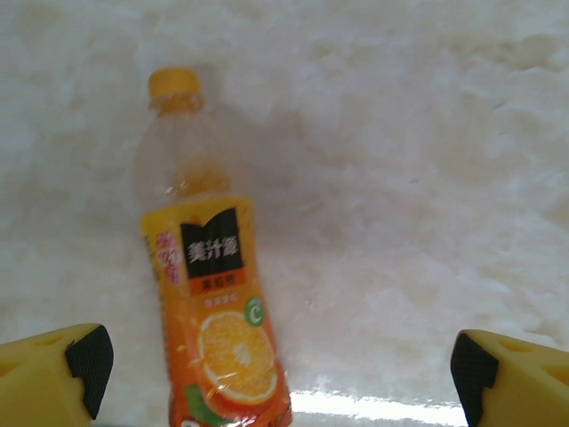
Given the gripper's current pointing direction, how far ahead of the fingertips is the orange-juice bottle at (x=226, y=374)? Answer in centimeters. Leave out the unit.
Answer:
4.3
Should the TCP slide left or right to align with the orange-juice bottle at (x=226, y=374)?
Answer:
left
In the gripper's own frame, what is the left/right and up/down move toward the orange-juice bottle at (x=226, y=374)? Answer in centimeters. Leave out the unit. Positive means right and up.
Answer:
-2.5, -6.4
